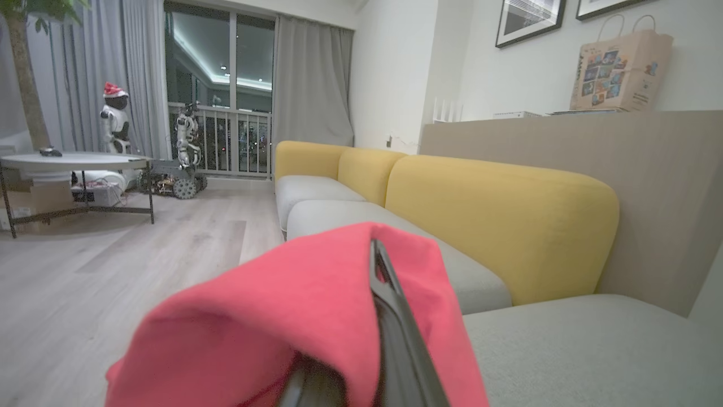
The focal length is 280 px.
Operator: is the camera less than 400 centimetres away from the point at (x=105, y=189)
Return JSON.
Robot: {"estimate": true}
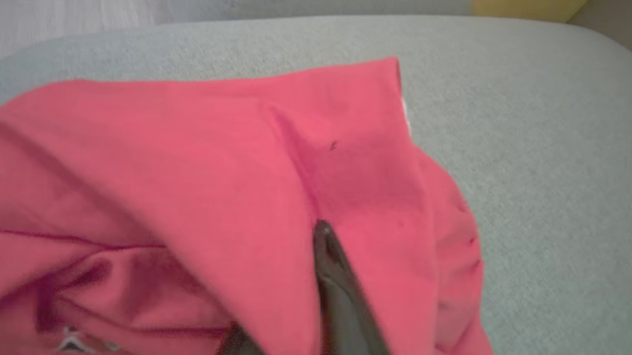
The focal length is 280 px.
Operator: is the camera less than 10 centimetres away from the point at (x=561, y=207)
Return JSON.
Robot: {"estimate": false}
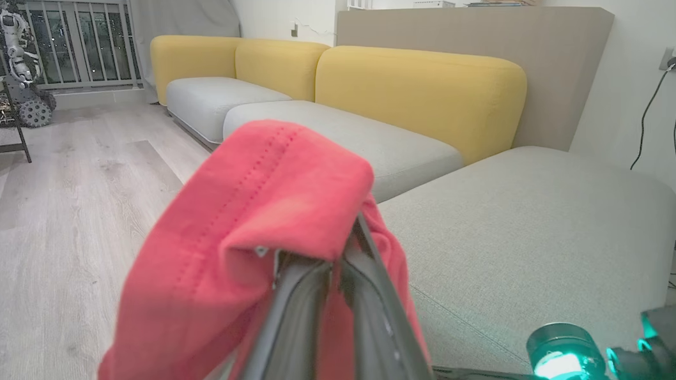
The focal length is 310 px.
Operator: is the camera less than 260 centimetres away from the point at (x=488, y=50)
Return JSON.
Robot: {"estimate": true}
